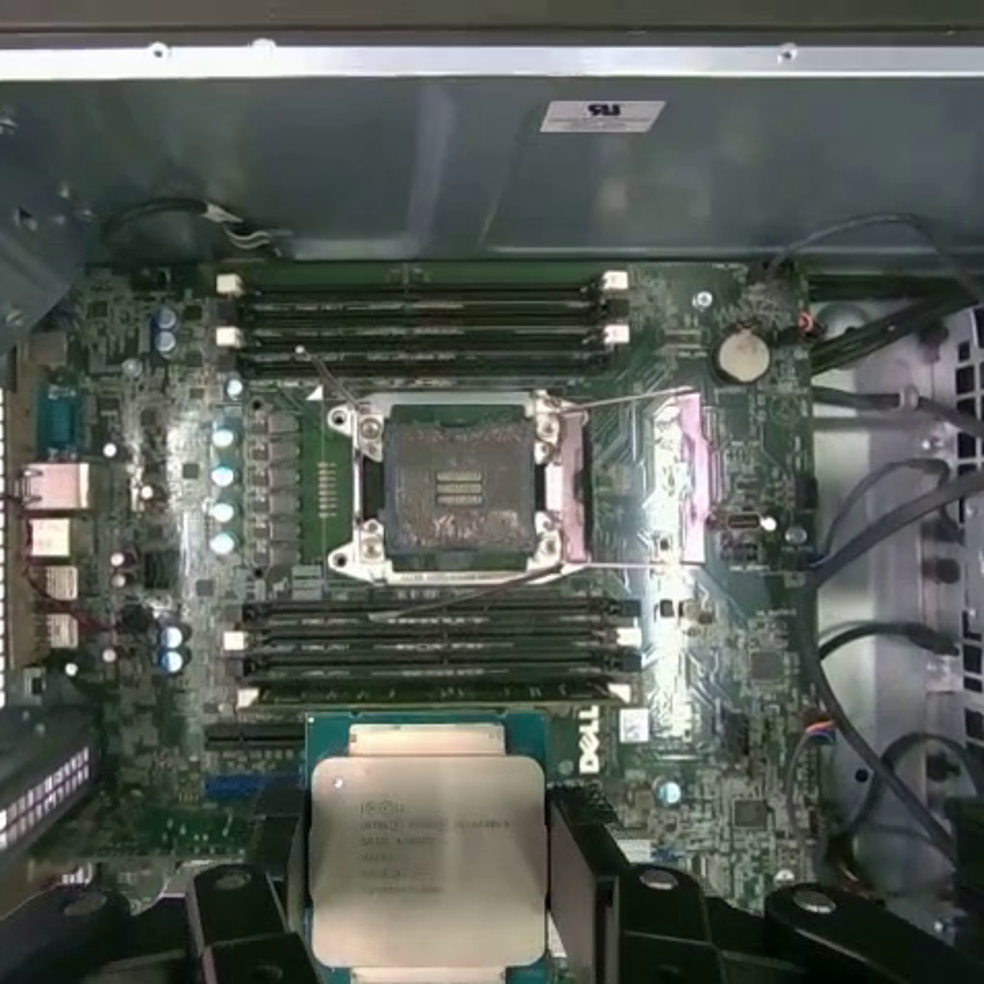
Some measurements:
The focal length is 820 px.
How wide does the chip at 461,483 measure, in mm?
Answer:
approx. 58 mm
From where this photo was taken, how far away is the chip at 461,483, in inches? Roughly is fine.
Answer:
approx. 13 in
